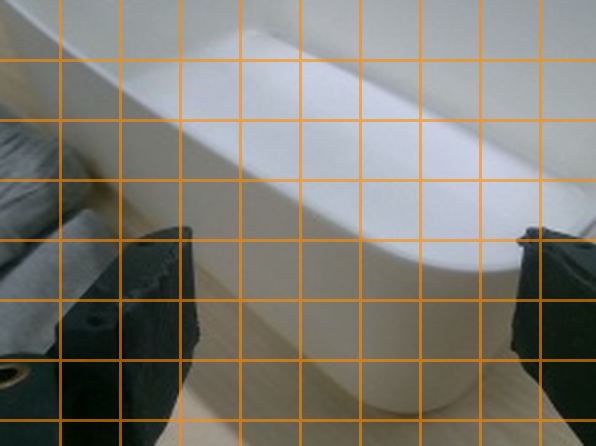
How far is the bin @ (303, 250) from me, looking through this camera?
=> 15.1 cm
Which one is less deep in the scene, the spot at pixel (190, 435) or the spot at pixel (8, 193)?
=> The spot at pixel (190, 435)
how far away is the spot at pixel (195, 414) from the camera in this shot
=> 19.4 cm
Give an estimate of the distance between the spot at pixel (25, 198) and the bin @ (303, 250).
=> 13.2 cm
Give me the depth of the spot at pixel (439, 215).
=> 26.5 cm
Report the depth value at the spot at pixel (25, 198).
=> 22.0 cm
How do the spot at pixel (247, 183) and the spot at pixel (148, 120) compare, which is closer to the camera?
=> The spot at pixel (247, 183)
